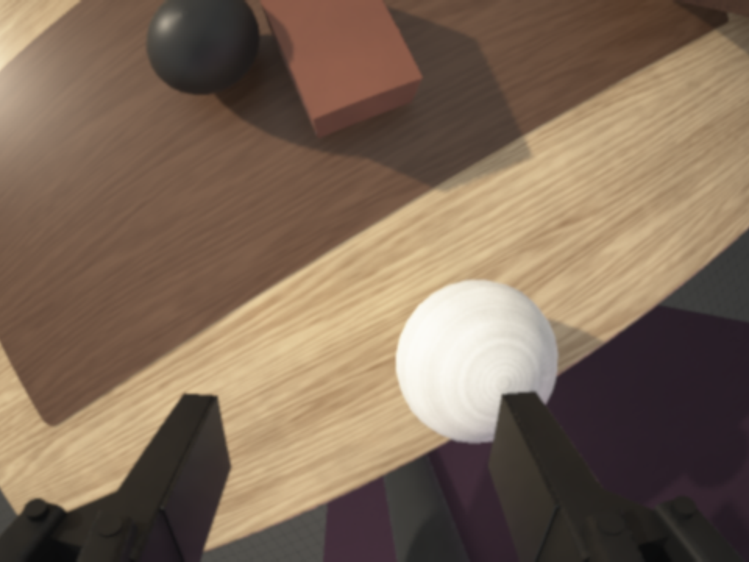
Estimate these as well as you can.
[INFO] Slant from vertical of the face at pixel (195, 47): 55 deg
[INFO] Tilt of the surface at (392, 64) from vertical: 90 deg
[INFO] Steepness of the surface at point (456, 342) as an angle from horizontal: 38 deg
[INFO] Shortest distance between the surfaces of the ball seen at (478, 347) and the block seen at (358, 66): 8.3 centimetres
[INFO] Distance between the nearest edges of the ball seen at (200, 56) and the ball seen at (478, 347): 12.4 centimetres
